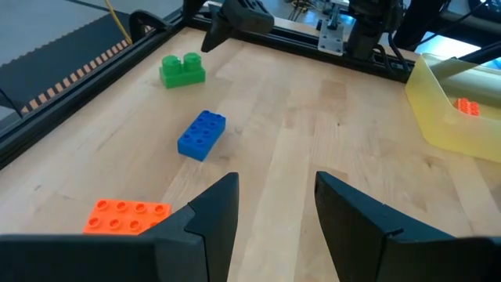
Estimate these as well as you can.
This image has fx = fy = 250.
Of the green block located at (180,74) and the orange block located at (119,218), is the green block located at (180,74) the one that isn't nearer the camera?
yes

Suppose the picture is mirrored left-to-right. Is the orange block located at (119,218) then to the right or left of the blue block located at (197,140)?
right

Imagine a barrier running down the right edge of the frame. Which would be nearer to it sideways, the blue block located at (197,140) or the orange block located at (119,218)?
the blue block

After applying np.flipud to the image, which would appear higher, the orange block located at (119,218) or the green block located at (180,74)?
the orange block

